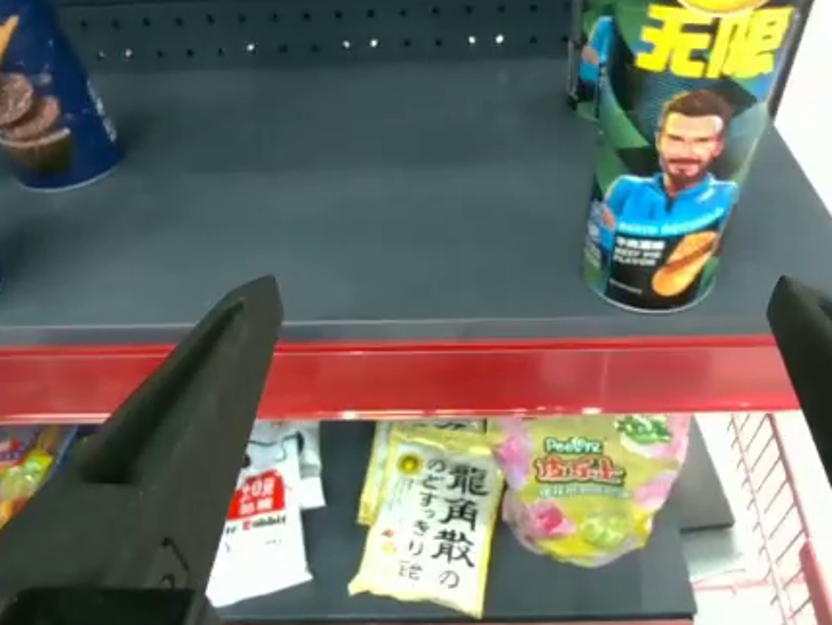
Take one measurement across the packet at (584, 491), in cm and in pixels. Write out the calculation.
True size ~ 14.9 cm
Edge pixels: (509, 491), (670, 491)
Size in the image = 670 - 509 = 161 px
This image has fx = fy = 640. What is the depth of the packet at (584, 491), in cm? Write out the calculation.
Distance from the camera = focal length * true size / size in the image = 640 * 14.9 / 161 = 59.2 cm
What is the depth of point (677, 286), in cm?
28.7
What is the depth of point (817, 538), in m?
0.46
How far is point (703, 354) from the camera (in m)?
0.30
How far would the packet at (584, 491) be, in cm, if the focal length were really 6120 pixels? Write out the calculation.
Distance from the camera = focal length * true size / size in the image = 6120 * 14.9 / 161 = 566.4 cm
